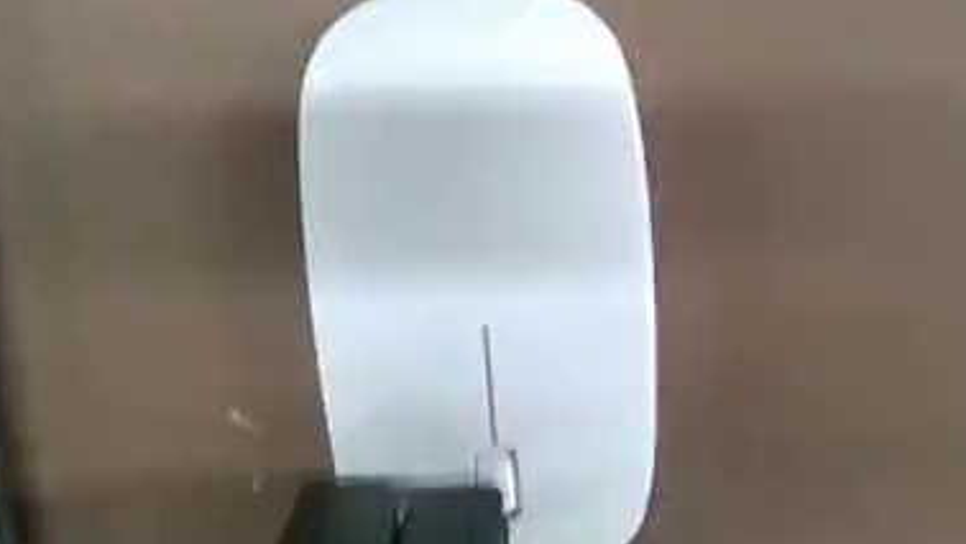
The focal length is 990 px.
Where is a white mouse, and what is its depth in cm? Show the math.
Pixel: (471, 151)
Edge pixels: (311, 294), (652, 267)
Size in pixels = sqrt((652 - 311)^2 + (294 - 267)^2) = 342 px
True size ≈ 6.0 cm
Distance from the camera = focal length * true size / size in pixels = 990 * 6.0 / 342 = 17.4 cm
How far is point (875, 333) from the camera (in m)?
0.189
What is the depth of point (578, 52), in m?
0.167
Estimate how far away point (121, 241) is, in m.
0.180
